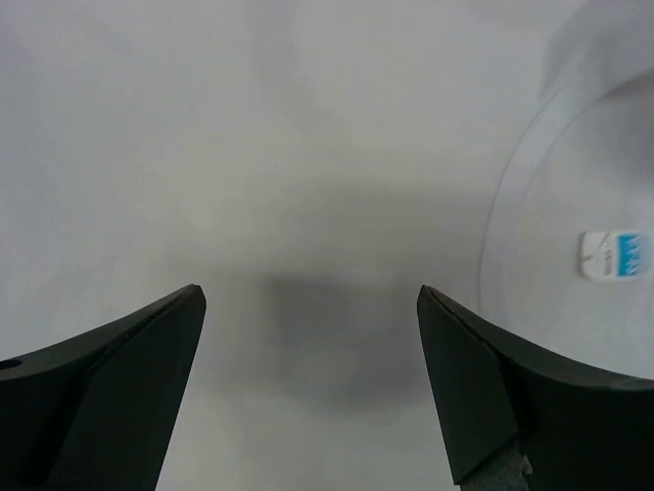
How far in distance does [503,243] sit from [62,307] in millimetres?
240

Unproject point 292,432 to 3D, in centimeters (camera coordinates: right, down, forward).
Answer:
(-2.0, 10.5, 23.2)

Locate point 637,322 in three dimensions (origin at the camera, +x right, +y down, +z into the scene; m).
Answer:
(0.163, 0.037, 0.209)

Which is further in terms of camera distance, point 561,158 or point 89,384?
point 561,158

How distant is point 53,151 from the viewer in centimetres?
20.1

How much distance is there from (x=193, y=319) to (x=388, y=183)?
4.44 inches

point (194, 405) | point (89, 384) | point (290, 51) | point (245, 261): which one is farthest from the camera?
point (194, 405)

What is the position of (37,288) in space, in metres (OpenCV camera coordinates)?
(-0.160, 0.021, 0.219)

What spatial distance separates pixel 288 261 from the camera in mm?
209

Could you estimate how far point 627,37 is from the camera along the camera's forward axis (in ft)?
0.588

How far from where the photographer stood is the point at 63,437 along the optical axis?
71 millimetres

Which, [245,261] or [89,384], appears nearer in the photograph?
[89,384]

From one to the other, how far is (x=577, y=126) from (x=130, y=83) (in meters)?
0.216

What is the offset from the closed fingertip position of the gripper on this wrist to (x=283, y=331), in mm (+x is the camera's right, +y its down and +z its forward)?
(-18, 27, 69)

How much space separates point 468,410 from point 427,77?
0.150m

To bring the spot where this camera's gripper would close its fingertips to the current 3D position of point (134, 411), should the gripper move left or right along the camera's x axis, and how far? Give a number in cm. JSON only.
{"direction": "left", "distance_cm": 4.1}

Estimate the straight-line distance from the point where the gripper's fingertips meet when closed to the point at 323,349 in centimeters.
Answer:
7.9

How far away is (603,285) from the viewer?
0.205 metres

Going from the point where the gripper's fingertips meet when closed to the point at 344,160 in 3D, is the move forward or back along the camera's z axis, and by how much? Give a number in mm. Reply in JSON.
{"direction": "forward", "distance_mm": 47}

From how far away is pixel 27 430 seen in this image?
0.203ft

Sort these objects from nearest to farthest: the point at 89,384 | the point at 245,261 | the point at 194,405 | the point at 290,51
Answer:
1. the point at 89,384
2. the point at 290,51
3. the point at 245,261
4. the point at 194,405

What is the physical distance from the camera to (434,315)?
0.130 metres

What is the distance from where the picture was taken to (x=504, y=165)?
194mm

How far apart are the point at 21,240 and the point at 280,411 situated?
169mm

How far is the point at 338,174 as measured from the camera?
0.198m

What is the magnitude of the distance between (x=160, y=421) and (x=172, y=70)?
15.9 centimetres

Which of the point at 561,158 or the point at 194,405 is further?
the point at 194,405
